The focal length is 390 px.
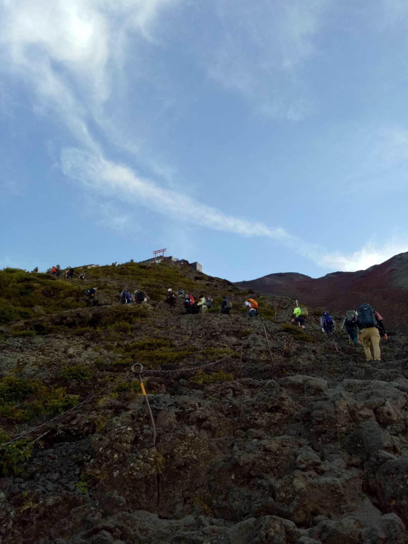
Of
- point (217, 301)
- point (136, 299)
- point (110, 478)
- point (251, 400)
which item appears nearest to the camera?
point (110, 478)

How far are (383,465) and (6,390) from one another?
1053 centimetres

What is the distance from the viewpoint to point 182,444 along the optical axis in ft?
25.2

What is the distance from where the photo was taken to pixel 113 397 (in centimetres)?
1084

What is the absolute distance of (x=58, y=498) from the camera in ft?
21.9

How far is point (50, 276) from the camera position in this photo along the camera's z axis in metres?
35.2

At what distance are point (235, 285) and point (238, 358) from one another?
133 ft

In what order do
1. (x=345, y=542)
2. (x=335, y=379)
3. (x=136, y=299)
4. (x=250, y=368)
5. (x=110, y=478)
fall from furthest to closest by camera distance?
(x=136, y=299) → (x=250, y=368) → (x=335, y=379) → (x=110, y=478) → (x=345, y=542)

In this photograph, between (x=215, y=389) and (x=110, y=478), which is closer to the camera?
(x=110, y=478)

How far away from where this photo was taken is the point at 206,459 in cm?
746

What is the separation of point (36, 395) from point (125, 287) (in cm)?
2187

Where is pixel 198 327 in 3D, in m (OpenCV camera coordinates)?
(-0.32, 3.10, 21.93)

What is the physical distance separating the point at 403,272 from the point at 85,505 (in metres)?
45.3

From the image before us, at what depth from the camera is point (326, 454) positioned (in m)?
6.96

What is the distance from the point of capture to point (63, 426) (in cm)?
929

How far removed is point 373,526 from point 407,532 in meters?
0.46

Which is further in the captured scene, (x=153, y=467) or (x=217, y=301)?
(x=217, y=301)

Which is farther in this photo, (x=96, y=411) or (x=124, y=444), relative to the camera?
(x=96, y=411)

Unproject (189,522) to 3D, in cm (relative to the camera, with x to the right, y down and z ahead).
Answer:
(-22, 389, 606)

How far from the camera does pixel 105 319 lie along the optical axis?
22.5 m

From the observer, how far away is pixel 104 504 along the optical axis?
6663 mm

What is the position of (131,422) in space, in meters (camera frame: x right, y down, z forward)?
(-1.62, 3.35, 8.69)

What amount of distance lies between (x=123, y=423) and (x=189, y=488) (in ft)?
7.69
